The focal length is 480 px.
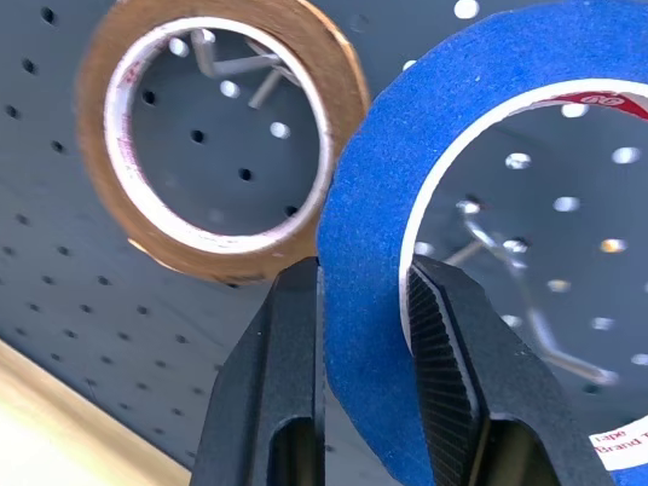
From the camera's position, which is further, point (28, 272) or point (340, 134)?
point (28, 272)

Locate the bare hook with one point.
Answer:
[541, 330]

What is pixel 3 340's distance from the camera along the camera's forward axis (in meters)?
0.274

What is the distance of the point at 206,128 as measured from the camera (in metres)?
0.174

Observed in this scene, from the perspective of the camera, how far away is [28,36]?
0.179m

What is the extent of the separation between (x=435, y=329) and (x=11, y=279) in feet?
0.817

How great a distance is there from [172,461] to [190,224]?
7.04 inches

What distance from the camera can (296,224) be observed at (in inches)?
6.59

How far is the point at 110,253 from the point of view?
8.79 inches

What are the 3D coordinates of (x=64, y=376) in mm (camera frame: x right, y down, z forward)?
(-153, 79, 278)

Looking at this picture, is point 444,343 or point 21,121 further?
point 21,121

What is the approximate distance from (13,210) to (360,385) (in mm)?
205

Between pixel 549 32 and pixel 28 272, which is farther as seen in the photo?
pixel 28 272

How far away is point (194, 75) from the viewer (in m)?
0.162

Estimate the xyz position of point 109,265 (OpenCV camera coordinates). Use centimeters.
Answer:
(-10.3, 1.1, 22.8)

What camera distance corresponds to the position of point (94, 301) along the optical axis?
0.796ft

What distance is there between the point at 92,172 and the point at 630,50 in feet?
0.540

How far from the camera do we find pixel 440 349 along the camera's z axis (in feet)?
0.246

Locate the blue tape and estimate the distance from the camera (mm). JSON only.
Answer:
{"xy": [515, 239], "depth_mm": 165}
